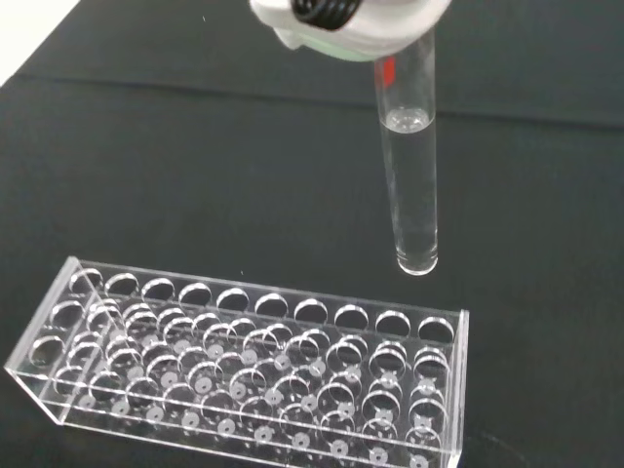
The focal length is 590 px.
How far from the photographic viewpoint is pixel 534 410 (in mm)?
386

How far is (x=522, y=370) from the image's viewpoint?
1.327ft

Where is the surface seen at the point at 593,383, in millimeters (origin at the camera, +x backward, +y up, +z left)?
(-397, -98, -184)

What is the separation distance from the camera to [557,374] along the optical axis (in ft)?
1.317

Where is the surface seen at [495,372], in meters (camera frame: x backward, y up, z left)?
(-0.404, -0.093, -0.122)

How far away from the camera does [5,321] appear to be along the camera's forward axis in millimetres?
446

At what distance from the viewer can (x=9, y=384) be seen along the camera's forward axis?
41.8 centimetres

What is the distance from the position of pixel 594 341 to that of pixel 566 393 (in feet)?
0.156

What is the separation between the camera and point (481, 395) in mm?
394

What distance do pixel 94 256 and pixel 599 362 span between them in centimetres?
38.5

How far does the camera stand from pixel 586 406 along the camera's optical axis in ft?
1.271

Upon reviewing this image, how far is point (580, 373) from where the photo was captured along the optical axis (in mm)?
402

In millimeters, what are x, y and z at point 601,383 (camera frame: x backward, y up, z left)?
(-397, -98, -189)

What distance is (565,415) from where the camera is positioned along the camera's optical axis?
1.258ft
